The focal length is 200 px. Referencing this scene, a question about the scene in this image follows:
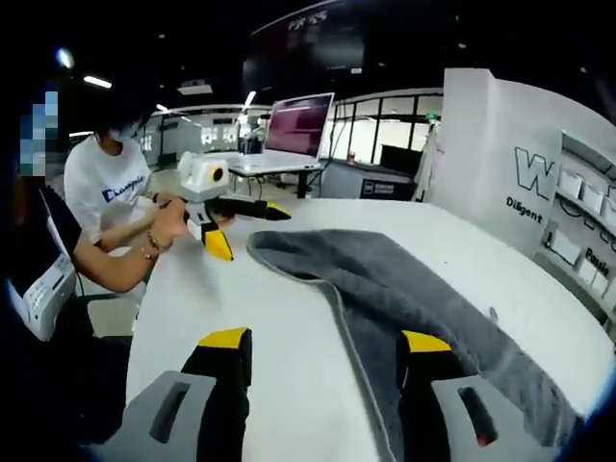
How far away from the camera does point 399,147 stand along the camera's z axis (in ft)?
10.858

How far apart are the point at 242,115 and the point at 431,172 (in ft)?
19.208

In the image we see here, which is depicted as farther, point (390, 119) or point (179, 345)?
point (390, 119)

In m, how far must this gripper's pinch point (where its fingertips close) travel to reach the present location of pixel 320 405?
0.095

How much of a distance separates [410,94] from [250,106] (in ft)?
15.674

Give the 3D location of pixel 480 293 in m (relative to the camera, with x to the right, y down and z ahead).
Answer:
(0.335, 0.109, 0.312)

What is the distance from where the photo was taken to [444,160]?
213.9cm

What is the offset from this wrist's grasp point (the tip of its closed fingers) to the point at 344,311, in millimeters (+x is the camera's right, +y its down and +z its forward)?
(21, 35, 118)

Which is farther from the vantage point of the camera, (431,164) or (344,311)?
(431,164)

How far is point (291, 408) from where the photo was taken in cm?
13.3

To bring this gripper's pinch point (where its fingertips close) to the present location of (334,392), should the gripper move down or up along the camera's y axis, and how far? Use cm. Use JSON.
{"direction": "down", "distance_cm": 8.8}

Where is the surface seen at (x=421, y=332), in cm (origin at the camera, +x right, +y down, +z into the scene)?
(11.9, 10.7, 19.7)

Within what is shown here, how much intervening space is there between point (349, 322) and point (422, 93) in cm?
412.3

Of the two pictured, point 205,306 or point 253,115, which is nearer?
point 205,306

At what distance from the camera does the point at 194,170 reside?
10.35 inches

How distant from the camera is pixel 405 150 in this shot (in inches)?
124.89

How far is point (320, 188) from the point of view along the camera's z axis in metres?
2.849

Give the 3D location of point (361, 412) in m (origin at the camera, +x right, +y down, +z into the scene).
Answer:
(0.039, 0.157, 0.133)

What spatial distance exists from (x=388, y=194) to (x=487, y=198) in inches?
51.66

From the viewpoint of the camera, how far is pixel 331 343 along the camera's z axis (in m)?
0.209

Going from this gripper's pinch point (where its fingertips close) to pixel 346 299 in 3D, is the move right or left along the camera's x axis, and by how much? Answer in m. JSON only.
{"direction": "right", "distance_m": 0.026}

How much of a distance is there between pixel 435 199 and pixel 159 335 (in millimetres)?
2901

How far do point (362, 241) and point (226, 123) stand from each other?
6.720 m

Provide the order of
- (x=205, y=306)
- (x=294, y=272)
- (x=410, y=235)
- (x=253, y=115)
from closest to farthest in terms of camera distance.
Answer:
(x=205, y=306) → (x=294, y=272) → (x=410, y=235) → (x=253, y=115)

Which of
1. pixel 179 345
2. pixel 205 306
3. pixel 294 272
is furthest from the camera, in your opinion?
pixel 294 272

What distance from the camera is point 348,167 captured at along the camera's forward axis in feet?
7.669

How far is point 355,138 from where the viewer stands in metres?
4.640
